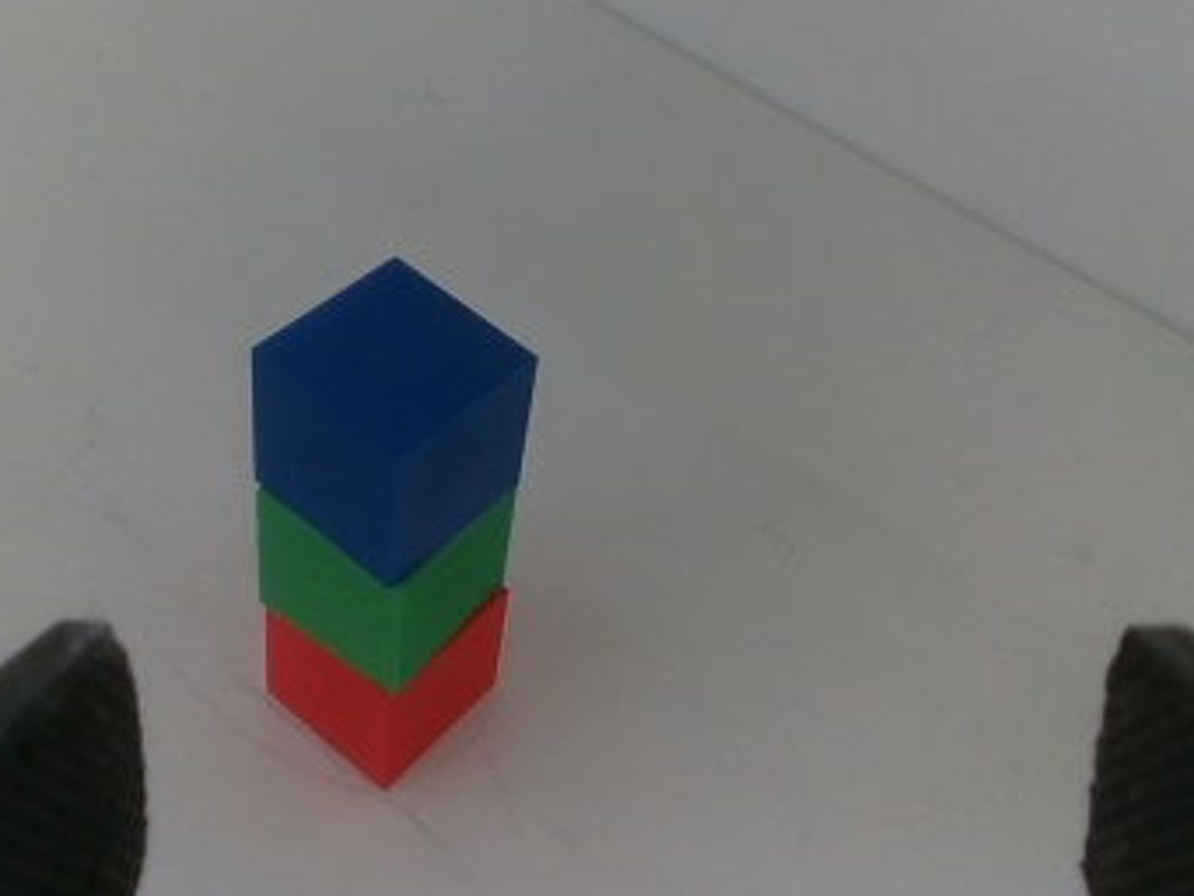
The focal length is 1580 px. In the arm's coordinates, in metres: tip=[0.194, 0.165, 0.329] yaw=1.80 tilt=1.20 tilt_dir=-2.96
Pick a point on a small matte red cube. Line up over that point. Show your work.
Small matte red cube: at (383, 726)
Spot straight below the gripper: below the picture
Gap right in the picture ≈ -0.015 m
Gap up in the picture ≈ 0.189 m
Picture right, in the arm's axes = (cos(yaw), sin(yaw)) = (cos(1.80), sin(1.80)) = (-0.227, 0.974)
Picture up, in the arm's axes = (-sin(yaw), cos(yaw)) = (-0.974, -0.227)
Move = gap right · picture right + gap up · picture up = -0.015 · (-0.227, 0.974) + 0.189 · (-0.974, -0.227) = (-0.181, -0.058) m
New position = tip + move = (0.194, 0.165) + (-0.181, -0.058) = (0.013, 0.107) m
Distance to move = √((-0.181)² + (-0.058)²) = 0.190 m
Lined up to begin with (within 0.02 m)? 0.190 ≥ 0.02, so no
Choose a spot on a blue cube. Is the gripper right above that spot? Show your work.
Blue cube: at (390, 376)
Spot straight below the gripper: below the picture
Gap right in the picture ≈ -0.024 m
Gap up in the picture ≈ 0.203 m
Picture right, in the arm's axes = (cos(yaw), sin(yaw)) = (cos(1.80), sin(1.80)) = (-0.227, 0.974)
Picture up, in the arm's axes = (-sin(yaw), cos(yaw)) = (-0.974, -0.227)
Move = gap right · picture right + gap up · picture up = -0.024 · (-0.227, 0.974) + 0.203 · (-0.974, -0.227) = (-0.192, -0.069) m
New position = tip + move = (0.194, 0.165) + (-0.192, -0.069) = (0.002, 0.096) m
Distance to move = √((-0.192)² + (-0.069)²) = 0.204 m
Lined up (within 0.02 m)? 0.204 ≥ 0.02, so no
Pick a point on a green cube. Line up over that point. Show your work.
Green cube: at (383, 624)
Spot straight below the gripper: below the picture
Gap right in the picture ≈ -0.018 m
Gap up in the picture ≈ 0.186 m
Picture right, in the arm's axes = (cos(yaw), sin(yaw)) = (cos(1.80), sin(1.80)) = (-0.227, 0.974)
Picture up, in the arm's axes = (-sin(yaw), cos(yaw)) = (-0.974, -0.227)
Move = gap right · picture right + gap up · picture up = -0.018 · (-0.227, 0.974) + 0.186 · (-0.974, -0.227) = (-0.177, -0.060) m
New position = tip + move = (0.194, 0.165) + (-0.177, -0.060) = (0.017, 0.105) m
Distance to move = √((-0.177)² + (-0.060)²) = 0.187 m
Lined up to begin with (within 0.02 m)? 0.187 ≥ 0.02, so no
